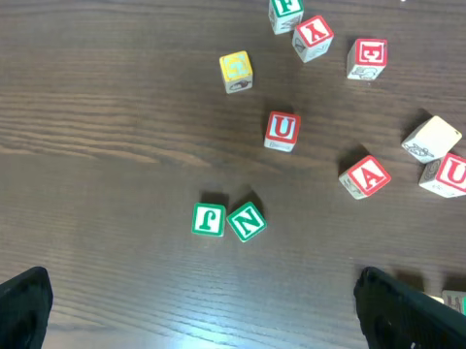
Q: sideways move needed to align with the yellow block at pixel (235,66), in millimetres? Tell me briefly.
A: Maybe 38mm to the right.
Q: Going 200mm along the direction the fingers point: short of the yellow block at pixel (235,66) still? Write 1 for yes and 0 for no.
A: 1
Q: How far above or below the gripper's pointing line does the yellow block at pixel (235,66) sit in the in-hand camera, in millimetres? Tell me briefly.
A: You need 28mm up.
Q: The green-edged block at pixel (247,221), left or right of the fingertips, and how much, in millimetres? Reply in plain English.
A: 45mm to the right to line up with the green-edged block at pixel (247,221).
Q: Tell me the along-axis distance from the gripper's tips to the green-edged block at pixel (247,221). (Unit: millimetres) Tell me briefly.
A: The green-edged block at pixel (247,221) is 183mm ahead.
